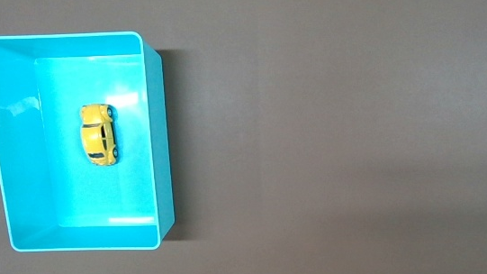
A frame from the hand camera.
Q: I need the length of the car at pixel (98, 134). Use a full sentence.
A: End to end, the car at pixel (98, 134) spans about 10.3 cm.
Q: Now find how far the bin at pixel (166, 149) is from the car at pixel (98, 134). Use a full sentence.
A: The actual distance between the car at pixel (98, 134) and the bin at pixel (166, 149) is close to 10.8 cm.
